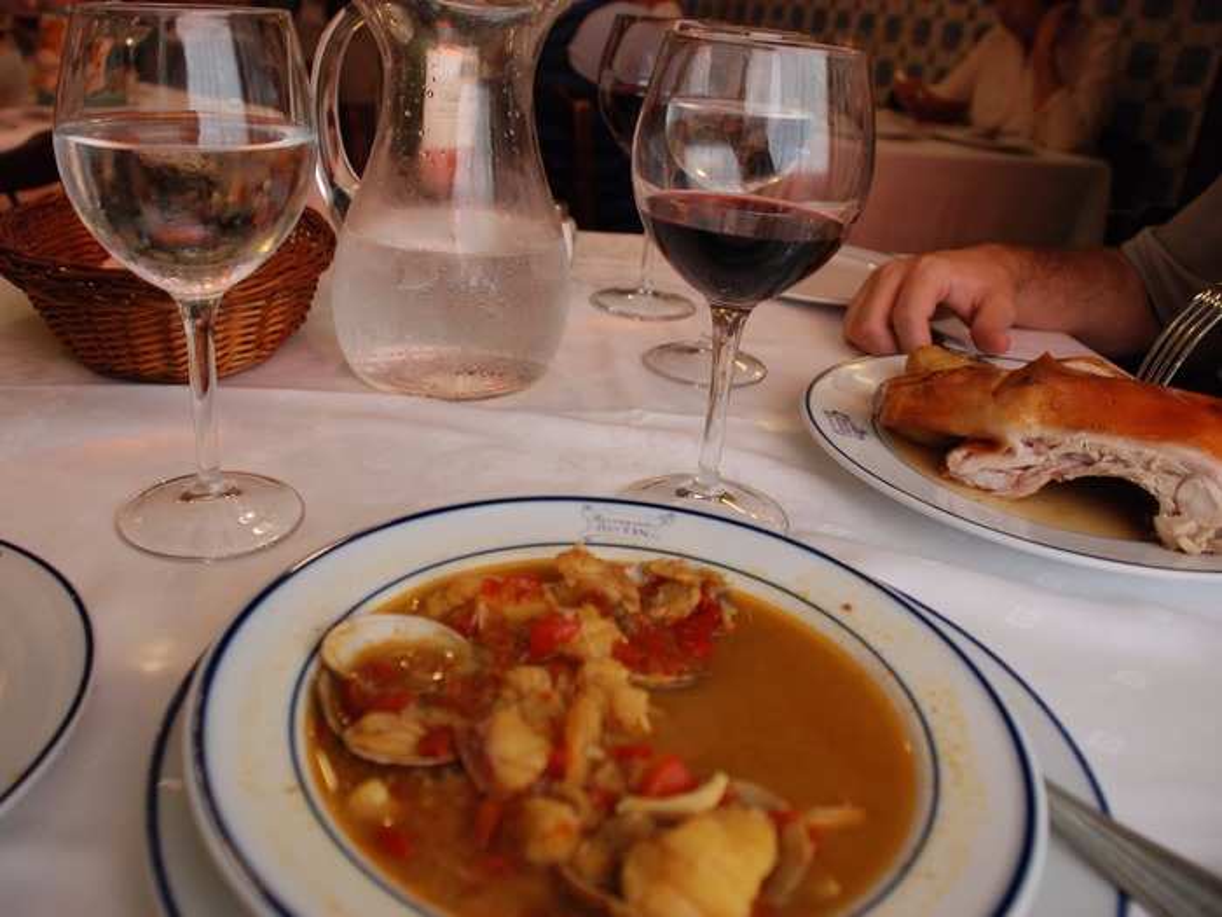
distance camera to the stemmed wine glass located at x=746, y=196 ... 0.560 m
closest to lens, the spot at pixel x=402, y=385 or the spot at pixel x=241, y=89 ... the spot at pixel x=241, y=89
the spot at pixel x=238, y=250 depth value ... 0.520 m
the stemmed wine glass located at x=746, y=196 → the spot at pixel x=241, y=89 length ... 0.182 m
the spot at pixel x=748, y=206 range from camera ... 0.558 m
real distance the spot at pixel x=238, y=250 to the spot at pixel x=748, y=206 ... 0.183 m
